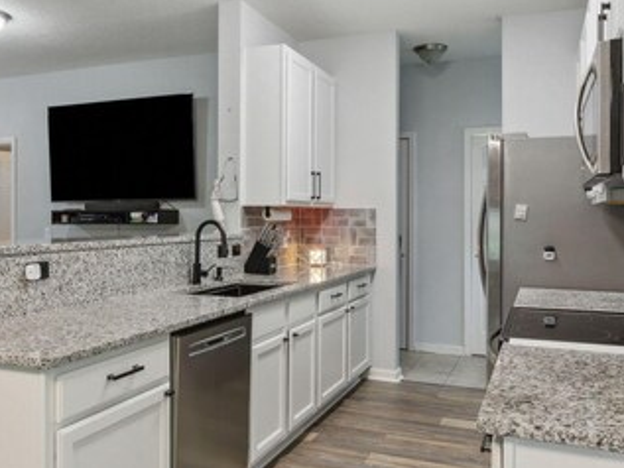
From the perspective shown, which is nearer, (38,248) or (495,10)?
(38,248)

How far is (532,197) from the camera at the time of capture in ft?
9.99

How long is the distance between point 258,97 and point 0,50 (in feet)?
8.71

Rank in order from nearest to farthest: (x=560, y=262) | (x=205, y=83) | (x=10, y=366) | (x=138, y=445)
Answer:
(x=10, y=366)
(x=138, y=445)
(x=560, y=262)
(x=205, y=83)

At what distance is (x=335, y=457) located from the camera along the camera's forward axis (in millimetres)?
3079

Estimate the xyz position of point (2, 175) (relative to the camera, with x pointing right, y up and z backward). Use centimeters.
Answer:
(-354, 67, -684)

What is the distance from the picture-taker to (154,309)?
2.35 metres

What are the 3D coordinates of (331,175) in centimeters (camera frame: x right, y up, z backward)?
(14, 43, -452)

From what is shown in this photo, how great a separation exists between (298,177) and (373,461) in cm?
180

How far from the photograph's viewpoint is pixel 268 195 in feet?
12.5

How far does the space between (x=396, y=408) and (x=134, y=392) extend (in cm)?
234

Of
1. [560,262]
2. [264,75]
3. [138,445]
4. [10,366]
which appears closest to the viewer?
[10,366]

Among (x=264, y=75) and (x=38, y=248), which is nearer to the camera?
(x=38, y=248)

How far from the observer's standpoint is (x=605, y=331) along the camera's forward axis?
78.1 inches

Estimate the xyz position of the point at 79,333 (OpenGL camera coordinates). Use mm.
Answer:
(-721, -306, -1867)

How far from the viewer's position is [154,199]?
5.22 metres

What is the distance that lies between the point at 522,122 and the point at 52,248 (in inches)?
120

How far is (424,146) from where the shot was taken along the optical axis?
5372 mm

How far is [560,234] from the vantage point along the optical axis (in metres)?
3.00

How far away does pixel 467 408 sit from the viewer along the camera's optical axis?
388 cm

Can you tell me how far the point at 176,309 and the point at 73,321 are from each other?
394 millimetres

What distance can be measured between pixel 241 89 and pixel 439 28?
1.57 metres

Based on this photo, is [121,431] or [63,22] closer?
[121,431]
